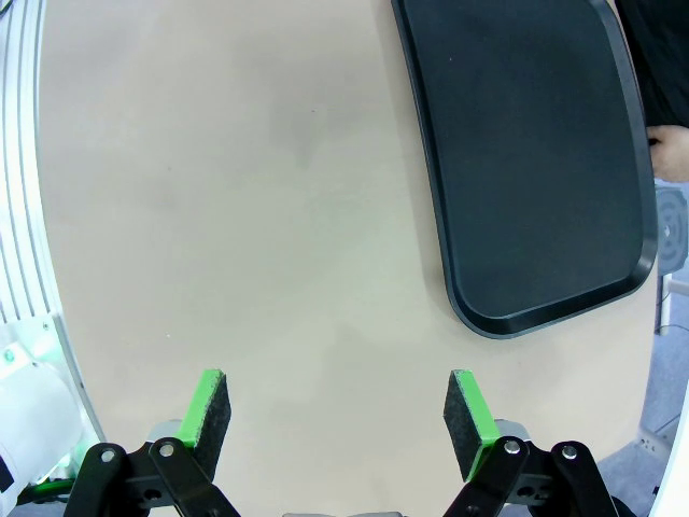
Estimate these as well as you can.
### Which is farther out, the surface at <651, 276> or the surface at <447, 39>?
surface at <651, 276>

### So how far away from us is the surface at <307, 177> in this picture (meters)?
0.282

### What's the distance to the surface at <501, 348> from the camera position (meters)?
0.326

